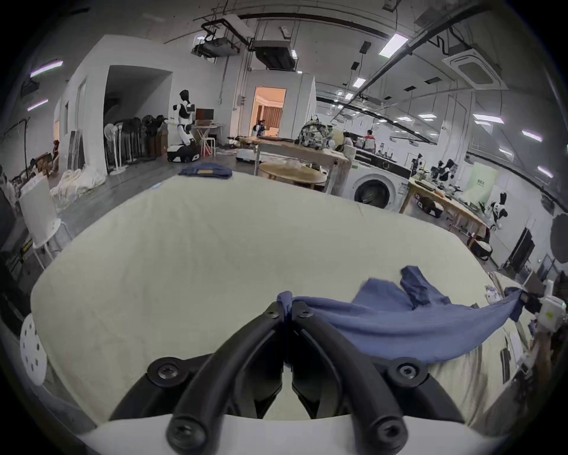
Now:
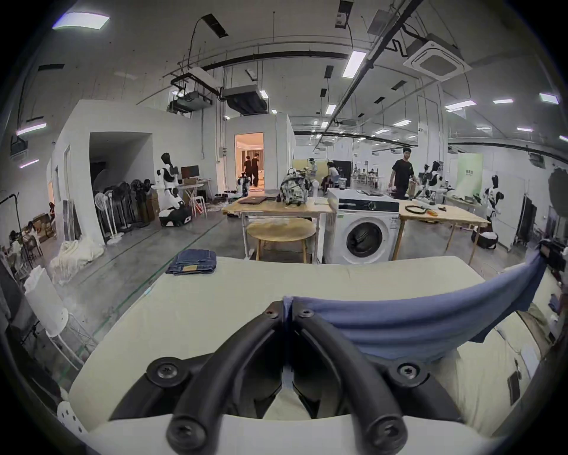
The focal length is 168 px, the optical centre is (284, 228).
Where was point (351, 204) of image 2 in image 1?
[366, 158]
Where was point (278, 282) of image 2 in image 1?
[294, 196]
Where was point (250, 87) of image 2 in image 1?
[282, 43]
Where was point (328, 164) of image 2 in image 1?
[345, 134]
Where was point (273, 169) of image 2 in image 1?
[288, 127]
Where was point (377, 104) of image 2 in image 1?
[406, 91]
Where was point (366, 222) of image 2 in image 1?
[377, 181]
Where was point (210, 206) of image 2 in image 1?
[219, 150]
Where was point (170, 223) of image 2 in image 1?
[178, 158]
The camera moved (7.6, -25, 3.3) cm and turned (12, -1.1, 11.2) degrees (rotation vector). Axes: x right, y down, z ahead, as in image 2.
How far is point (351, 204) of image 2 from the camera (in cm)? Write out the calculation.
Match in image 1: (366, 158)
Lens distortion: too large to triangulate
Estimated depth ≈ 128.9 cm
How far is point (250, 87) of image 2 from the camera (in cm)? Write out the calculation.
Match in image 1: (282, 43)
Lens distortion: too large to triangulate
Estimated depth ≈ 366.2 cm
